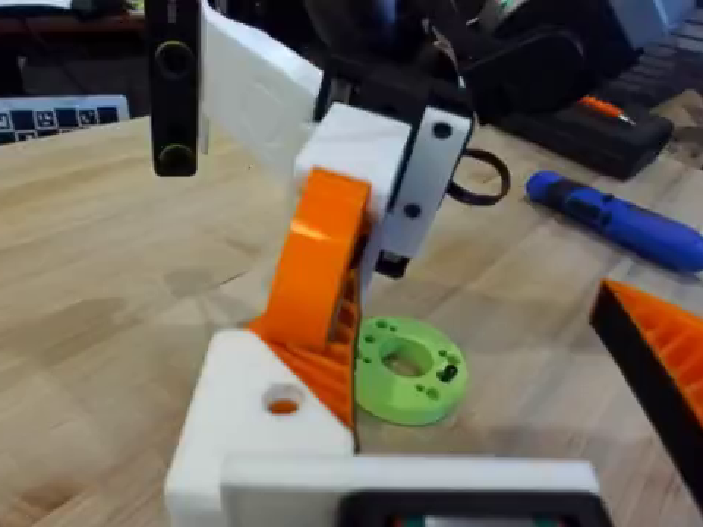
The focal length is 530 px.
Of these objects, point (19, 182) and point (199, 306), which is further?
point (19, 182)

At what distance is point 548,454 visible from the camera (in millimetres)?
347

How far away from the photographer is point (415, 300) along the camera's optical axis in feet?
1.49

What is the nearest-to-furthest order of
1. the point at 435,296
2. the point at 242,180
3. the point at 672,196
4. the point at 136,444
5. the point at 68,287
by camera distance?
the point at 136,444
the point at 68,287
the point at 435,296
the point at 242,180
the point at 672,196

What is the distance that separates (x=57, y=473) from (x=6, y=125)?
4.425ft

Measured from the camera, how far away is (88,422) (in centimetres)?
31.2

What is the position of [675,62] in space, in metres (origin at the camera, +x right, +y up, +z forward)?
(0.872, 0.541, 1.441)

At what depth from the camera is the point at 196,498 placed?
10.0cm

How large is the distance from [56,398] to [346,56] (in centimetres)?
26.3

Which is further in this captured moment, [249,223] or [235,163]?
[235,163]

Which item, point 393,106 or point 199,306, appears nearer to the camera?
point 393,106

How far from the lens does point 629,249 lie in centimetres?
58.9

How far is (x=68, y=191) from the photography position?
50.4cm

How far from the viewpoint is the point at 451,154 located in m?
0.21

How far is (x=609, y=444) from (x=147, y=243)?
0.39m

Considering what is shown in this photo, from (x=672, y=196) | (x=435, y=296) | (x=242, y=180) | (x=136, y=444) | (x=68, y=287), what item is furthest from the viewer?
(x=672, y=196)

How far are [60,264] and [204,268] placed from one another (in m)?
0.11

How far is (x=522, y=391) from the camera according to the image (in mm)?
390

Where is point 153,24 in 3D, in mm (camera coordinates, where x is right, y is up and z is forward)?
(-99, 120, 268)

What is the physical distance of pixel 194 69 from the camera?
279mm

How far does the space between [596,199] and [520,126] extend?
0.825ft

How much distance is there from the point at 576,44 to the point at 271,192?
1.200 feet

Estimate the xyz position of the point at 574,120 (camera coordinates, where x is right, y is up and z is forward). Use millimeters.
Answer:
(313, 200, 752)
